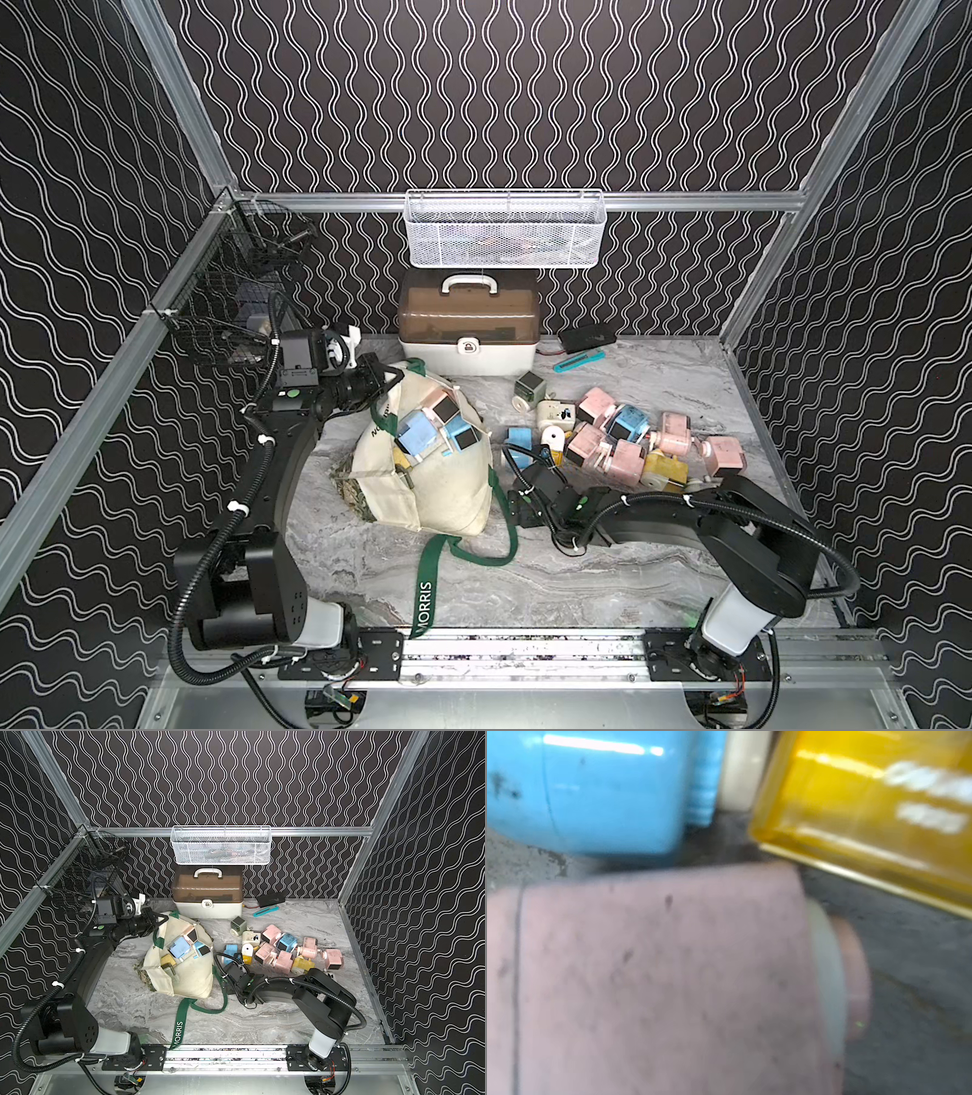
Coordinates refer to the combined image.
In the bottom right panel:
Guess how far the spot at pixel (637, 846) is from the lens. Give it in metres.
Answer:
0.085 metres.
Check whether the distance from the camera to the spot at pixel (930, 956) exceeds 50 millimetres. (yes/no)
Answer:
Yes.
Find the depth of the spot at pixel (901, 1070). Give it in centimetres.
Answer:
11.5 centimetres.
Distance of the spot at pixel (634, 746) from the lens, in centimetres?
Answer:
7.0 centimetres.
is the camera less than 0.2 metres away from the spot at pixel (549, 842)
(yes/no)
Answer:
Yes.
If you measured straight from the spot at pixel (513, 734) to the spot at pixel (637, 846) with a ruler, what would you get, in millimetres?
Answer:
34 millimetres.
